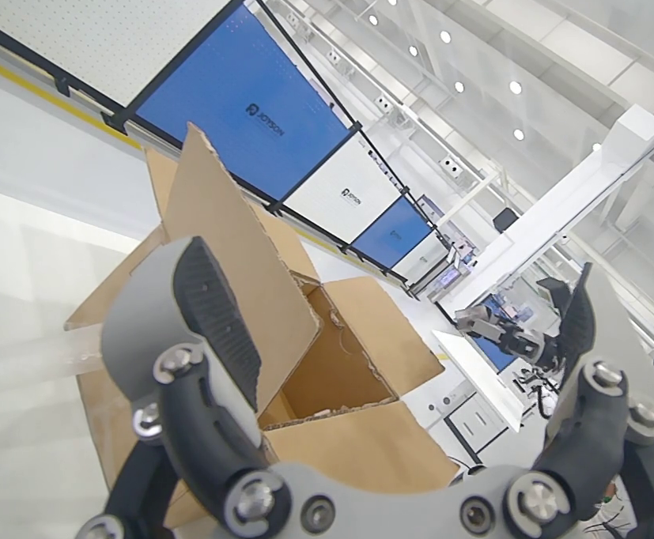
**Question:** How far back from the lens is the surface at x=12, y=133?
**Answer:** 167.9 centimeters

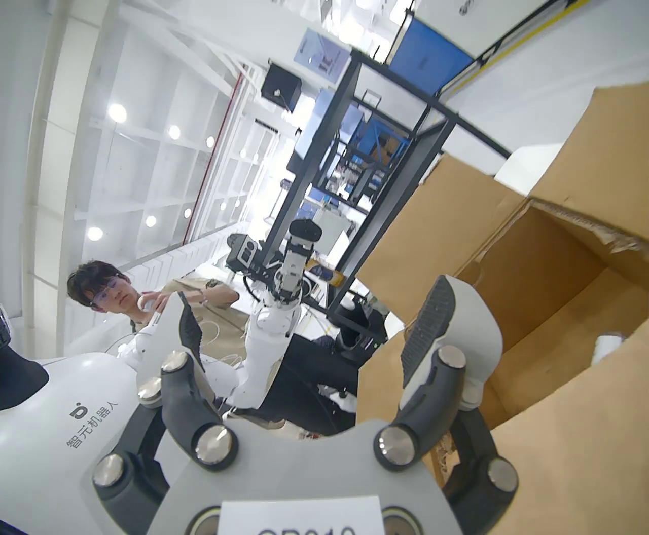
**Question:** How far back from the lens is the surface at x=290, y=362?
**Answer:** 95.0 centimeters

